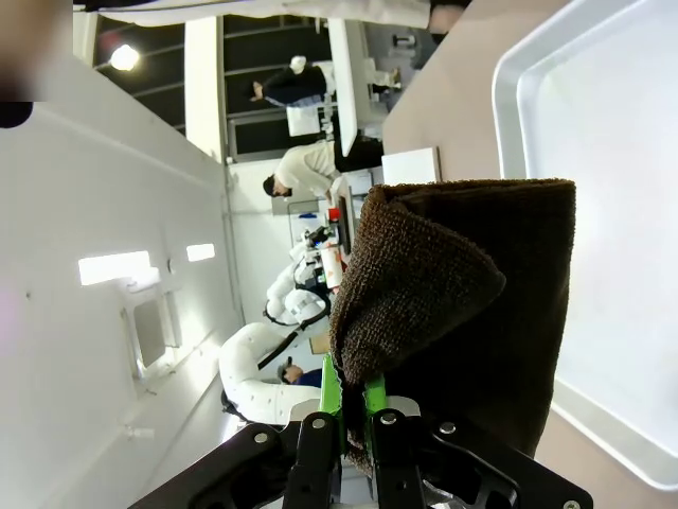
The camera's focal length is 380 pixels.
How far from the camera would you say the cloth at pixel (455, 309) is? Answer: About 11.8 centimeters.
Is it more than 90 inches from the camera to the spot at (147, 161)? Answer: Yes.
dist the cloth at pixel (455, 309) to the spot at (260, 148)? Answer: About 582.3 centimeters.
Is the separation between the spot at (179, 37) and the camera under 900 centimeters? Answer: Yes.
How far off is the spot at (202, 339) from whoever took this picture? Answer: About 418.4 centimeters.
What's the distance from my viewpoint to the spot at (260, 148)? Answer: About 554.7 centimeters.
